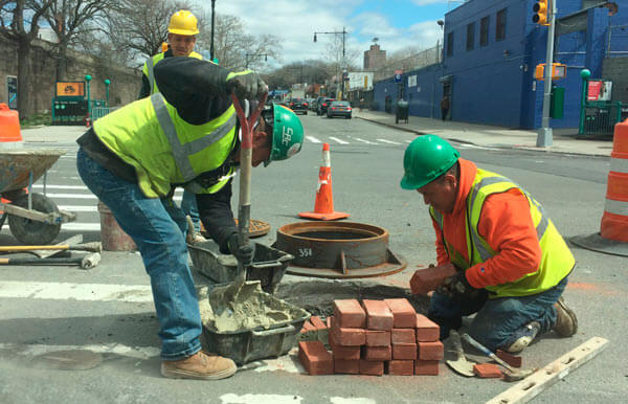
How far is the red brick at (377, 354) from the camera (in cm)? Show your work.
Endpoints: (363, 354), (391, 353)
Actual size ≈ 16.0 cm
Size in the image = √((391 - 363)² + (354 - 353)²) = 28 px
Focal length ≈ 560 px
Distance = focal length · actual size / size in the image = 560 · 16.0 / 28 = 320.0 cm
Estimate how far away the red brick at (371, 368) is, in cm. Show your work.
Endpoints: (359, 366), (384, 369)
Actual size ≈ 14.7 cm
Size in the image = √((384 - 359)² + (369 - 366)²) = 25 px
Distance = focal length · actual size / size in the image = 560 · 14.7 / 25 = 329.3 cm
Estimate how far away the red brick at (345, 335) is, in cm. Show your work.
Endpoints: (329, 334), (365, 339)
Actual size ≈ 20.1 cm
Size in the image = √((365 - 329)² + (339 - 334)²) = 36 px
Distance = focal length · actual size / size in the image = 560 · 20.1 / 36 = 312.7 cm
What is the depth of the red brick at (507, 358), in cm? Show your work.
Endpoints: (496, 354), (522, 360)
Actual size ≈ 16.3 cm
Size in the image = √((522 - 496)² + (360 - 354)²) = 27 px
Distance = focal length · actual size / size in the image = 560 · 16.3 / 27 = 338.1 cm
